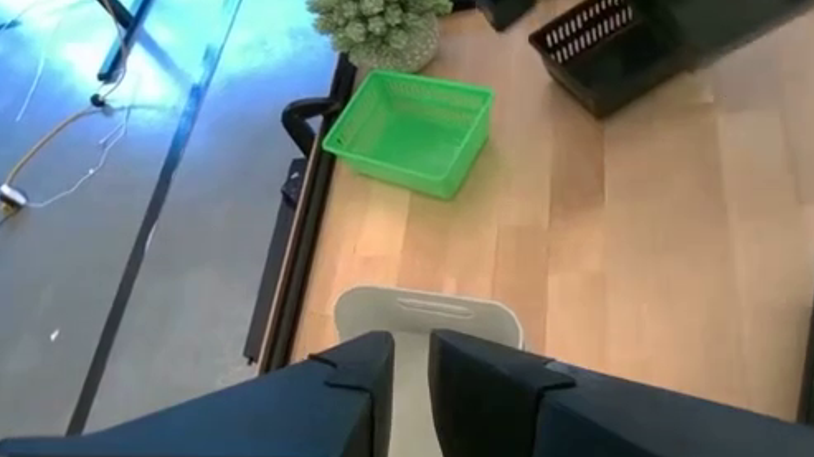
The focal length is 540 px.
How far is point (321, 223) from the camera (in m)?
0.62
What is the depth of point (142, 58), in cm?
239.8
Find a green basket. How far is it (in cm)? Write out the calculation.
Location: (410, 129)
Edges: (346, 105), (482, 149)
Apparent size = sqrt((482 - 346)**2 + (149 - 105)**2) = 143 px
Real size ~ 15.9 cm
Distance = focal length * real size / apparent size = 540 * 15.9 / 143 = 60.0 cm
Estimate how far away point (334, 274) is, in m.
0.58
